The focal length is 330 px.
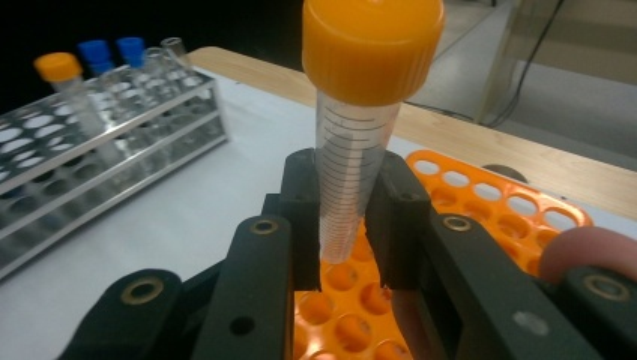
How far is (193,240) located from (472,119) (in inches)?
62.20

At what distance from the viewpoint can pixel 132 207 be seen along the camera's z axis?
11.52 inches

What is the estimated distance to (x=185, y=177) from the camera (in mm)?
318

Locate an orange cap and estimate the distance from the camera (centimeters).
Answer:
[371, 45], 4.2 centimeters

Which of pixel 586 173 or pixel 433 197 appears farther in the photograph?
pixel 586 173

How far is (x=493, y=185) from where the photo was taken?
230mm

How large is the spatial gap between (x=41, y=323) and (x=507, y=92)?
1751mm

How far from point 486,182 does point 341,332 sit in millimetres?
149

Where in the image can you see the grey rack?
(90,150)

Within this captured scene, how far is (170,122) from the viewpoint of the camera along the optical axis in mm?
303

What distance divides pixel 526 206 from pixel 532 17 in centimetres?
127.9

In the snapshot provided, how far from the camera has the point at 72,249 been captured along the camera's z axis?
0.262m

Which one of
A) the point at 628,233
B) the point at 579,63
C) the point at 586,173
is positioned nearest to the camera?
the point at 628,233

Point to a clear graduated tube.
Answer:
(353, 173)

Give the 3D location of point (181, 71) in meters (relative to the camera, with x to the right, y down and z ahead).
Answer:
(-0.125, -0.099, 0.297)

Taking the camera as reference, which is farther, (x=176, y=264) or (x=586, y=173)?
(x=586, y=173)

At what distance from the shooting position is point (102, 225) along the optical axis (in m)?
0.279

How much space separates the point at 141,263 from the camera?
0.822 feet

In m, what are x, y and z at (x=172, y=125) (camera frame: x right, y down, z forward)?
(-0.137, -0.051, 0.305)

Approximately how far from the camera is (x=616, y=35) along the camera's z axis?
3.439ft
